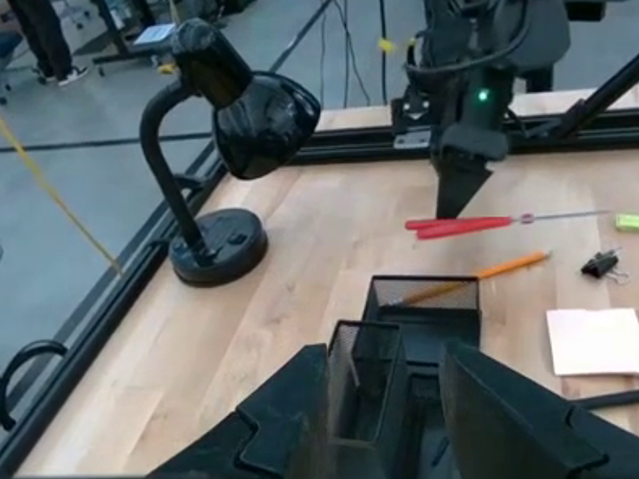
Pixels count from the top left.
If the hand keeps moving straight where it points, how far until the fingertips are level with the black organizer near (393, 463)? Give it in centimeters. 22.1 centimeters
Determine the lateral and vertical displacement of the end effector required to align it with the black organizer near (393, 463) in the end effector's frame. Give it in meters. right by 0.036 meters and down by 0.216 meters
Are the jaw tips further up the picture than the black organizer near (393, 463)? yes
